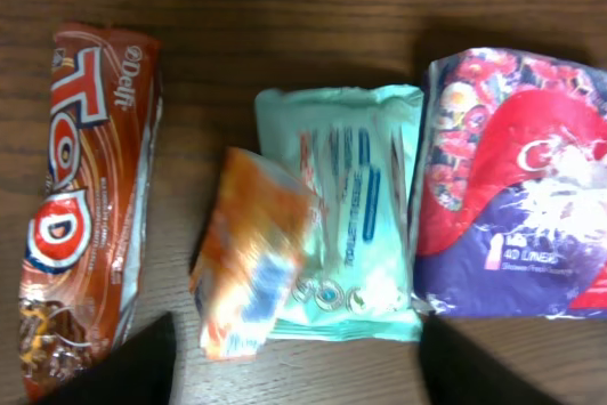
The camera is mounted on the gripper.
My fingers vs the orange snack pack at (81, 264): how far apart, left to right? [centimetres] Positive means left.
8.4
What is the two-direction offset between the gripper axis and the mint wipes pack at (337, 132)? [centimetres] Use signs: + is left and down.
-1.8, -2.8
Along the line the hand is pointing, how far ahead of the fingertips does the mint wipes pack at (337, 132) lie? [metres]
0.084
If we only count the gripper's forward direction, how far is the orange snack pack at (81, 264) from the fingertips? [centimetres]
4.9
